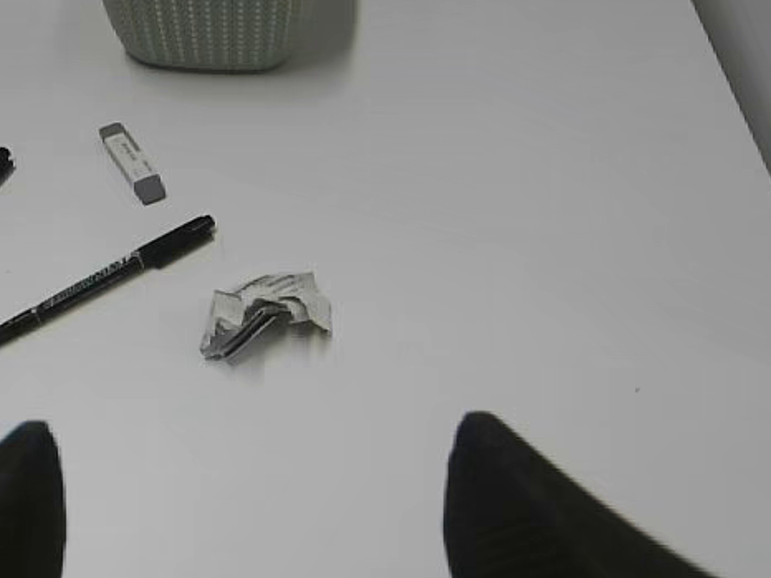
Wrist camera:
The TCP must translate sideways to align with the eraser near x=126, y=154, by 2.9 in to the left.
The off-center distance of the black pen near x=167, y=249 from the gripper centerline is 1.8 in to the left.
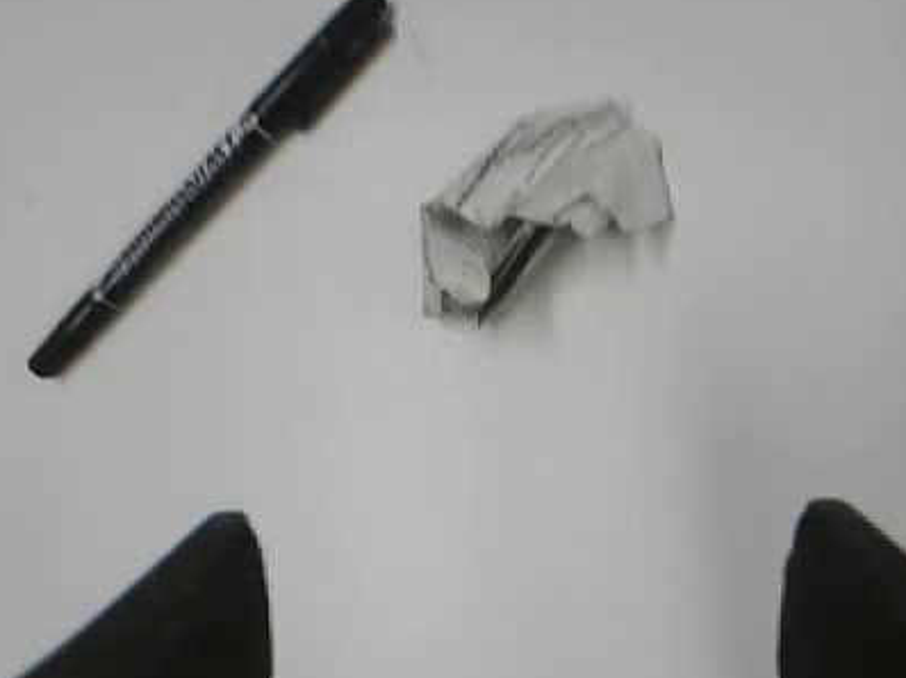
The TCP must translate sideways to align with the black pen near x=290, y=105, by 2.4 in to the left.
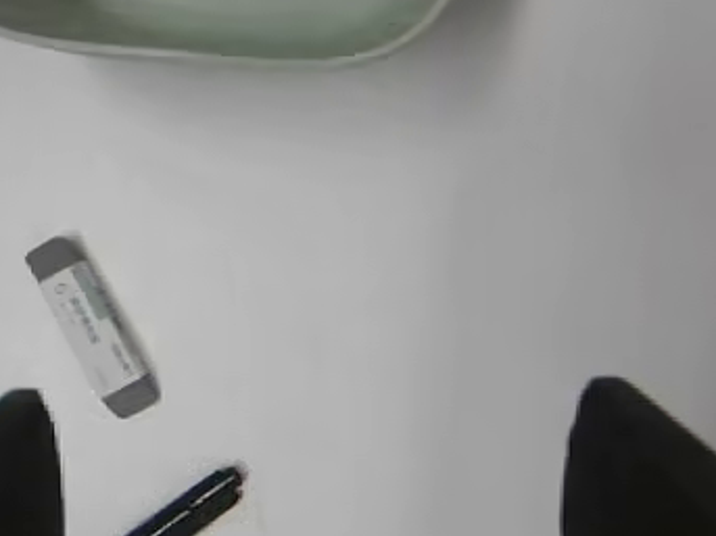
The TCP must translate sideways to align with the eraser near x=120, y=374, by 2.4 in to the left.
